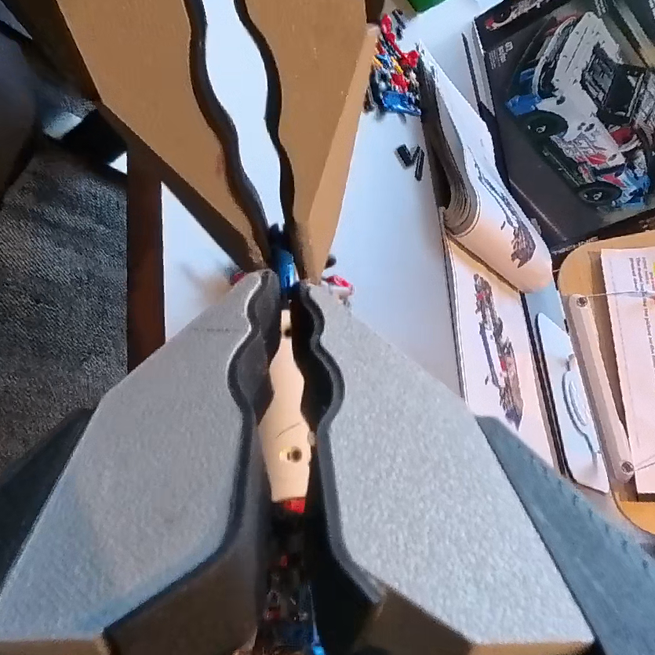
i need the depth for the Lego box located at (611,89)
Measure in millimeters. 898 millimeters
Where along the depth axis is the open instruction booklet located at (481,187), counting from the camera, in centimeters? 69 centimeters
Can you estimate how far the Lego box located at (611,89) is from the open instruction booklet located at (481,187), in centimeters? 35 centimeters
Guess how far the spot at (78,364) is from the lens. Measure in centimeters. 105 centimeters
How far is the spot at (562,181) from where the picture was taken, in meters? 0.90 meters
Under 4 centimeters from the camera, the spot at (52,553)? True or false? False
